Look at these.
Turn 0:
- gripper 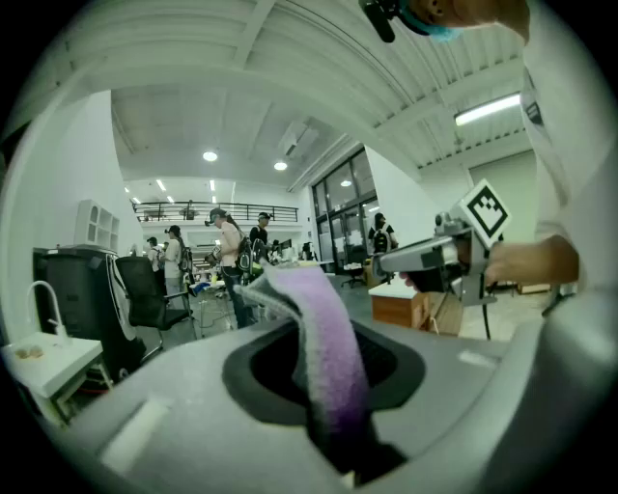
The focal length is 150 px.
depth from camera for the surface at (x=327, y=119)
1.35 m
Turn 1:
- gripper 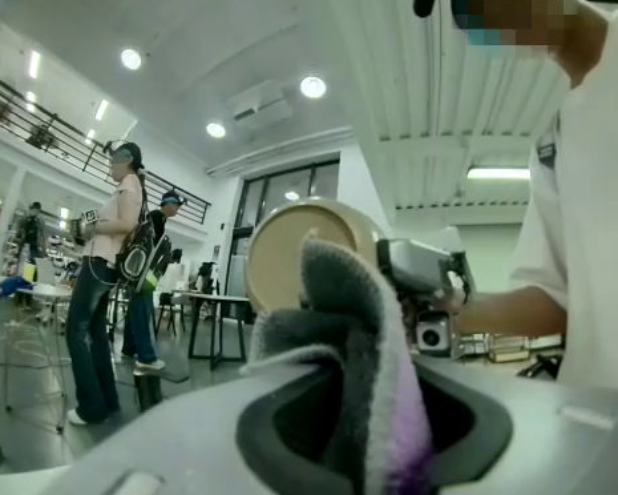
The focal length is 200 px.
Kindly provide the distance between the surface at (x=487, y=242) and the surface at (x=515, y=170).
1.81 m
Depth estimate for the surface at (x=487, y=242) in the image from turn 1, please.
2.77 m
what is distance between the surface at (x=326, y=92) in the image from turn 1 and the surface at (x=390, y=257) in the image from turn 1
5.14 m
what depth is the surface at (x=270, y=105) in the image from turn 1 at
4.36 m
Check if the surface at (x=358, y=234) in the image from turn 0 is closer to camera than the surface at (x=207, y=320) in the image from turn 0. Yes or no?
no
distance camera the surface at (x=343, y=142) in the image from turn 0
4.31 m
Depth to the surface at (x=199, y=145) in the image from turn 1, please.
5.84 m
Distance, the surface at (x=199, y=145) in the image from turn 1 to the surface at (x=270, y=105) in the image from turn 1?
2.84 m
